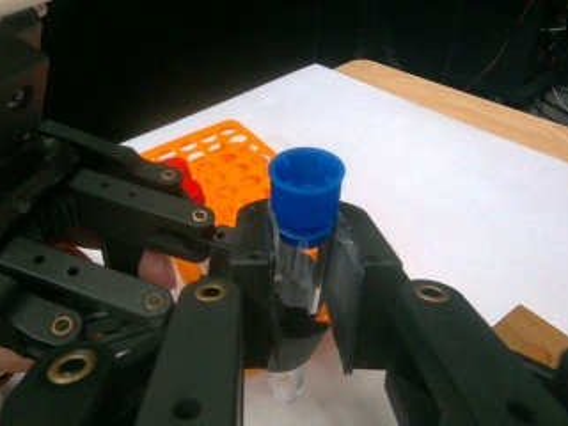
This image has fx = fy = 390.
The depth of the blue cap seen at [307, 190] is 7 cm.
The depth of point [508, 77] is 146 cm.
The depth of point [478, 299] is 28 cm.
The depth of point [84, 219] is 13 cm.
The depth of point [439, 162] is 40 cm.
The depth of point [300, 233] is 8 cm.
